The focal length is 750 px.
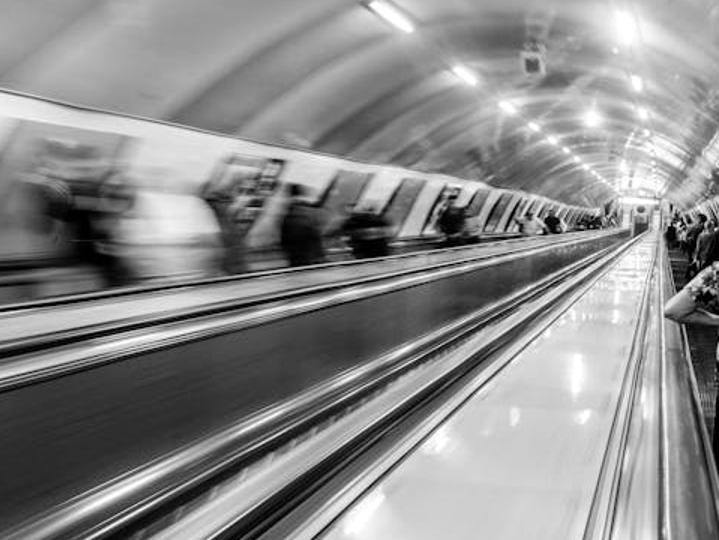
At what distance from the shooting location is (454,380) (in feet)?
19.3

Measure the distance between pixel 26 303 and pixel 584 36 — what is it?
1013cm

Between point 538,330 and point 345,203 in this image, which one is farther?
point 345,203

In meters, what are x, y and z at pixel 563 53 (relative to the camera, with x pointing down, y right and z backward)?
(-3.92, 3.69, -13.23)

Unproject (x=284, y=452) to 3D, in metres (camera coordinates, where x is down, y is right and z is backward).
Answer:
(1.00, -0.41, -4.23)

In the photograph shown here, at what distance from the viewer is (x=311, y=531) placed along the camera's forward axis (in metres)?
2.84

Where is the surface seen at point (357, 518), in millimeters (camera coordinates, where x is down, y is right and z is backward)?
(919, -1, -2849)

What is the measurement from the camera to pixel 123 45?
9118mm

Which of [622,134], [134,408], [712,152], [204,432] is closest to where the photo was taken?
[134,408]

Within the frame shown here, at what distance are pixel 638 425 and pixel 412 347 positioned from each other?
325cm

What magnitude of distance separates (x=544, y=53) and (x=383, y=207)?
802 cm

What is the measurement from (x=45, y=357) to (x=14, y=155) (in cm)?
707

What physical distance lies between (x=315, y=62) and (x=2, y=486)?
9925mm

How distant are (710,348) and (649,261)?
8188 mm

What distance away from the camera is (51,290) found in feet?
30.9

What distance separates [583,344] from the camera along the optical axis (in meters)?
6.52

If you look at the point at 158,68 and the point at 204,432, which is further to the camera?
the point at 158,68

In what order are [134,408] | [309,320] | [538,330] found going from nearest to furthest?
[134,408] → [309,320] → [538,330]

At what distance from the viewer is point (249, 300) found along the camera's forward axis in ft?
16.6

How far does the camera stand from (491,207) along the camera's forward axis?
1234 inches

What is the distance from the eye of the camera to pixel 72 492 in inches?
128

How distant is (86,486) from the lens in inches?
131
